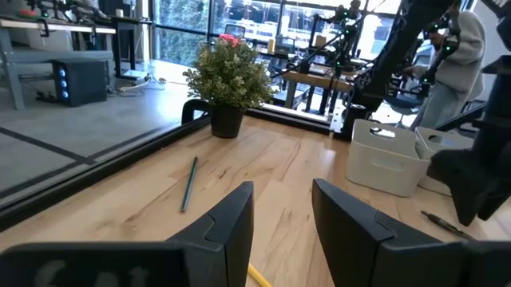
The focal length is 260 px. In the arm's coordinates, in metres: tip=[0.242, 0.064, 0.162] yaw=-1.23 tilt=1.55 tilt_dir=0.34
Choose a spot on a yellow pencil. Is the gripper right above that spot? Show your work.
Yellow pencil: at (254, 273)
Where the gripper would land: below the image
Error right in the image ≈ 0.013 m
Error up in the image ≈ 0.115 m
Image right, in the arm's axes = (cos(yaw), sin(yaw)) = (cos(-1.23), sin(-1.23)) = (0.334, -0.942)
Image up, in the arm's axes = (-sin(yaw), cos(yaw)) = (0.942, 0.334)
Move = error right · image right + error up · image up = 0.013 · (0.334, -0.942) + 0.115 · (0.942, 0.334) = (0.113, 0.026) m
Target = tip + move = (0.242, 0.064) + (0.113, 0.026) = (0.355, 0.090) m
Distance to move = √(0.113² + 0.026²) = 0.116 m
Lined up (within 0.02 m)? 0.116 ≥ 0.02, so no
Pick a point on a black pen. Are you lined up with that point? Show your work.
Black pen: at (439, 222)
Where the gripper would land: below the image
Error right in the image ≈ 0.313 m
Error up in the image ≈ 0.248 m
Image right, in the arm's axes = (cos(yaw), sin(yaw)) = (cos(-1.23), sin(-1.23)) = (0.334, -0.942)
Image up, in the arm's axes = (-sin(yaw), cos(yaw)) = (0.942, 0.334)
Move = error right · image right + error up · image up = 0.313 · (0.334, -0.942) + 0.248 · (0.942, 0.334) = (0.338, -0.212) m
Target = tip + move = (0.242, 0.064) + (0.338, -0.212) = (0.580, -0.148) m
Distance to move = √(0.338² + (-0.212)²) = 0.399 m
Lined up (within 0.02 m)? 0.399 ≥ 0.02, so no
